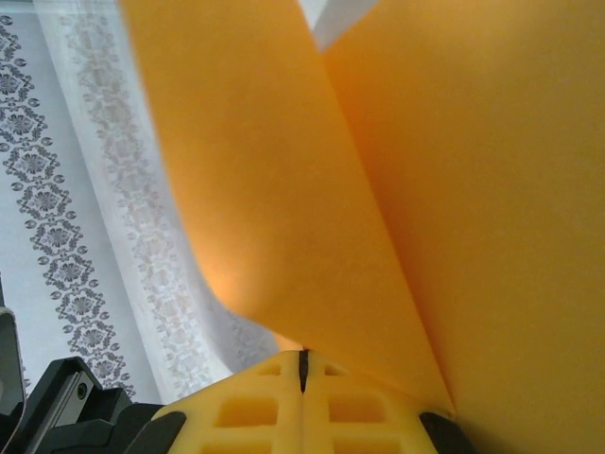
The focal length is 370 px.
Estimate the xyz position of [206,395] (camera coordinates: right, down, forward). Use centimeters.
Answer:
(-1.8, 3.1, 6.9)

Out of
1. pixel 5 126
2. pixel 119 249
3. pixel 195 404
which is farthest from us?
pixel 5 126

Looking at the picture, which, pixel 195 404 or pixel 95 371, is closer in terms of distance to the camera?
pixel 195 404

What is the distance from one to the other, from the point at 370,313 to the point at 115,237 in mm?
483

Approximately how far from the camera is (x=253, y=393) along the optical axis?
71mm

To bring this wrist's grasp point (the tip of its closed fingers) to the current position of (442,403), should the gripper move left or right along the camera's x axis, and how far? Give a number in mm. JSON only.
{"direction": "right", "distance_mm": 26}

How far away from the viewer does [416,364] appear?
0.243ft

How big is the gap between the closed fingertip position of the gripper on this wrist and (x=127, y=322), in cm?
64.7

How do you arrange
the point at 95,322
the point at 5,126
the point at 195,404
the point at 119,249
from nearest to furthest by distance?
the point at 195,404 < the point at 119,249 < the point at 5,126 < the point at 95,322

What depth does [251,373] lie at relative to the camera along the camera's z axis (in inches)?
3.08

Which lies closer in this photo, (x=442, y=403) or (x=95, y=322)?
(x=442, y=403)

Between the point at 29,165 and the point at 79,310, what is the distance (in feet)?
0.793

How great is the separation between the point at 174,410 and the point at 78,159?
0.650m

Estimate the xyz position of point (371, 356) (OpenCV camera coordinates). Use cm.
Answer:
(1.4, 2.6, 7.8)

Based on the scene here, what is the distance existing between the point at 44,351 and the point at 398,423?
69.9 centimetres

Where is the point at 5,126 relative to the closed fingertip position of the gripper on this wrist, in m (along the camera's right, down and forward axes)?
(-0.444, -0.191, 0.455)

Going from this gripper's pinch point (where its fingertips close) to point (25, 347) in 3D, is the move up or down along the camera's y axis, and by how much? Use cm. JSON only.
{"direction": "down", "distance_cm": 14.7}

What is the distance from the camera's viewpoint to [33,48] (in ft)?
1.834

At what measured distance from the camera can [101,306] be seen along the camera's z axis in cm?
62.7

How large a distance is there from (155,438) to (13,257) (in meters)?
0.657

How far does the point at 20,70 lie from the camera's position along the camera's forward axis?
0.553 m

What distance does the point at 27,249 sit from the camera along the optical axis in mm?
570

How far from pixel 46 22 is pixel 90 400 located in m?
0.537

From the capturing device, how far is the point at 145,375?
2.194 feet

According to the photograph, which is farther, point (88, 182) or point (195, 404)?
point (88, 182)

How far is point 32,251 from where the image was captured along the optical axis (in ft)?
1.881

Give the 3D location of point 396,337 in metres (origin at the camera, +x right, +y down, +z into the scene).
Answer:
(0.019, 0.022, 0.076)
